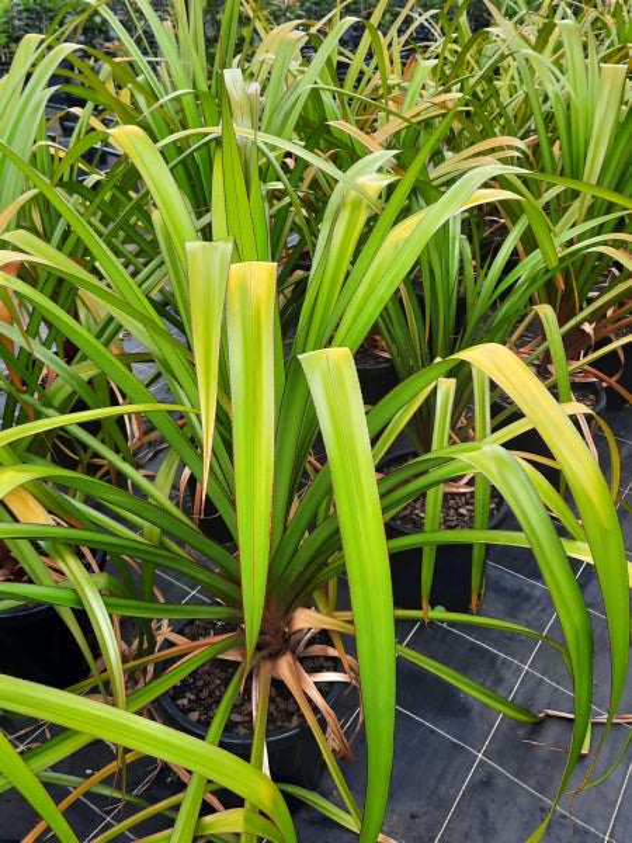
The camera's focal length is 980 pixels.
* **estimated depth of the black plastic pot located at (x=280, y=743) (cm):** 127.0
* **estimated 3D distance, the green strap leaf located at (x=252, y=426) to the black plastic pot located at (x=280, y=743) (cm):** 51.3
* **depth of the green strap leaf located at (x=252, y=426) (cm):** 96.3
